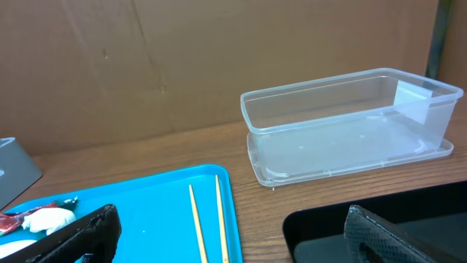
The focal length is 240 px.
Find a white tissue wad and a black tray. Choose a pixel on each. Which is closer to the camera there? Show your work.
White tissue wad: pixel (49, 219), depth ≈ 35.0 cm
Black tray: pixel (427, 210), depth ≈ 27.5 cm
Comparison: 27.5 < 35.0
Closer: black tray
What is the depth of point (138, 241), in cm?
32.4
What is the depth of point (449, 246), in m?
0.245
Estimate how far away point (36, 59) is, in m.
0.546
